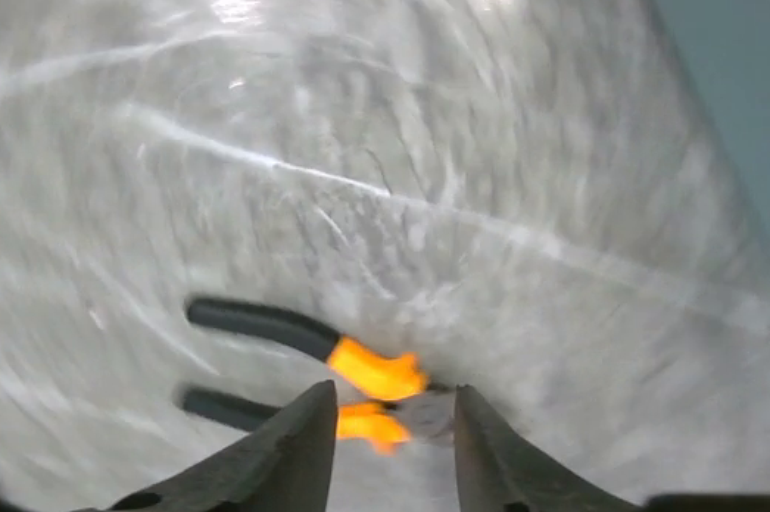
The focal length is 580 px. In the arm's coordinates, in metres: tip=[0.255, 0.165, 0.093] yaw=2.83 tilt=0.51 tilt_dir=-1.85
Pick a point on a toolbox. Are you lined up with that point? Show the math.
Toolbox: pixel (747, 139)
Spot straight below the gripper: (407, 295)
Gap right in the picture ≈ 0.121 m
Gap up in the picture ≈ 0.059 m
Picture right, in the arm's axes = (cos(yaw), sin(yaw)) = (cos(2.83), sin(2.83)) = (-0.952, 0.307)
Picture up, in the arm's axes = (-sin(yaw), cos(yaw)) = (-0.307, -0.952)
Move = gap right × picture right + gap up × picture up = 0.121 × (-0.952, 0.307) + 0.059 × (-0.307, -0.952) = (-0.133, -0.019) m
Goal = tip + move = (0.255, 0.165) + (-0.133, -0.019) = (0.122, 0.146) m
Distance to move = √((-0.133)² + (-0.019)²) = 0.134 m
Lined up (within 0.02 m)? 0.134 ≥ 0.02, so no
